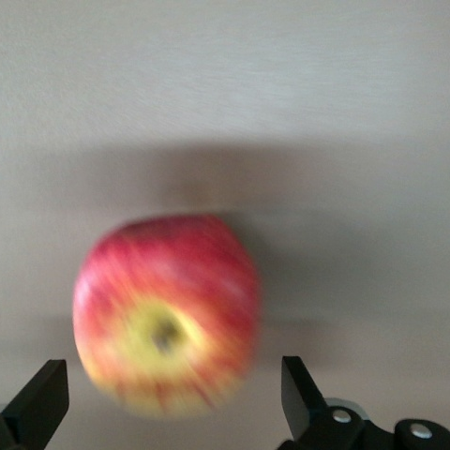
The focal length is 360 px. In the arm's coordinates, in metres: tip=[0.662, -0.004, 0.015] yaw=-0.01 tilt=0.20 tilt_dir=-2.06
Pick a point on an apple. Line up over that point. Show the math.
Apple: at (166, 308)
Going straight down, the gripper lands at: (183, 341)
Error right in the image ≈ 0.005 m (measured in the arm's xy plane; from this camera angle, the point appears left of the landing spot)
Error up in the image ≈ 0.049 m
Image right, in the arm's axes = (cos(yaw), sin(yaw)) = (cos(-0.01), sin(-0.01)) = (1.000, -0.010)
Image up, in the arm's axes = (-sin(yaw), cos(yaw)) = (0.010, 1.000)
Move = error right * image right + error up * image up = 0.005 * (1.000, -0.010) + 0.049 * (0.010, 1.000) = (0.005, 0.049) m
Goal = tip + move = (0.662, -0.004) + (0.005, 0.049) = (0.667, 0.045) m
Length of the move = sqrt(0.005^2 + 0.049^2) = 0.049 m
Lined up to begin with (within 0.02 m)? 0.049 >= 0.02, so no
